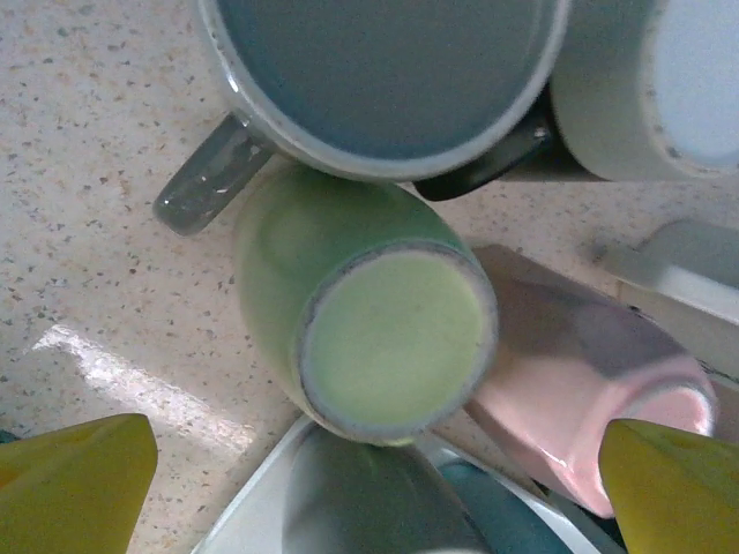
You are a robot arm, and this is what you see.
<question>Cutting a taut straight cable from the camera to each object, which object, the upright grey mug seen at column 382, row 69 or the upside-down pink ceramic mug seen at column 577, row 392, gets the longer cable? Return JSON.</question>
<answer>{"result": "the upside-down pink ceramic mug"}</answer>
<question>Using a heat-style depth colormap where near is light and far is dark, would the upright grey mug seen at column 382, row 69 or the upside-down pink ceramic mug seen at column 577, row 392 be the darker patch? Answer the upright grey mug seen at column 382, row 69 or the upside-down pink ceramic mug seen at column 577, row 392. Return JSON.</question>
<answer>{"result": "the upside-down pink ceramic mug"}</answer>
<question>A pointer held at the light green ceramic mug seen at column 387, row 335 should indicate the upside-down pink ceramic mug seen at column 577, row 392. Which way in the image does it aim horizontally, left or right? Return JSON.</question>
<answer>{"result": "right"}</answer>
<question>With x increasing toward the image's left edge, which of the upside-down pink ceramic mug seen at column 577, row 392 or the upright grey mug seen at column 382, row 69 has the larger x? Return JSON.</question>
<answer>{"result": "the upright grey mug"}</answer>
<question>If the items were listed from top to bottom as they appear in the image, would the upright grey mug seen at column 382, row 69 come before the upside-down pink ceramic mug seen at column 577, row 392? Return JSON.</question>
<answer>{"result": "yes"}</answer>
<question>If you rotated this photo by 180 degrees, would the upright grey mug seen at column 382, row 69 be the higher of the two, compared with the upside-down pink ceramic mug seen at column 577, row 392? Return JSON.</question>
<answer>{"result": "no"}</answer>
